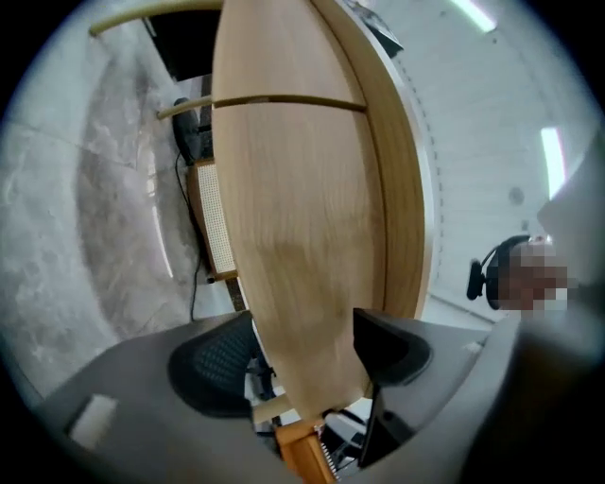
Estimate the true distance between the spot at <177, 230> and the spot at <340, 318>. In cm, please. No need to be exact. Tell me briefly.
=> The real-world distance between the spot at <177, 230> and the spot at <340, 318> is approximately 65 cm.
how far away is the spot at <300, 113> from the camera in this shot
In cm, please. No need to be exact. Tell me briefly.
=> The distance from the camera to the spot at <300, 113> is 8 cm.
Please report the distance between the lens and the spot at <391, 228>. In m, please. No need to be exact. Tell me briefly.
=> Relative to the camera, the spot at <391, 228> sits at a depth of 0.11 m.
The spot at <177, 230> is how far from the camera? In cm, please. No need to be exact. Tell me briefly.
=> Relative to the camera, the spot at <177, 230> sits at a depth of 47 cm.
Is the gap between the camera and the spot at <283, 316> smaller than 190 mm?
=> Yes.
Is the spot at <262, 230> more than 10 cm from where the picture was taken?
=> No.
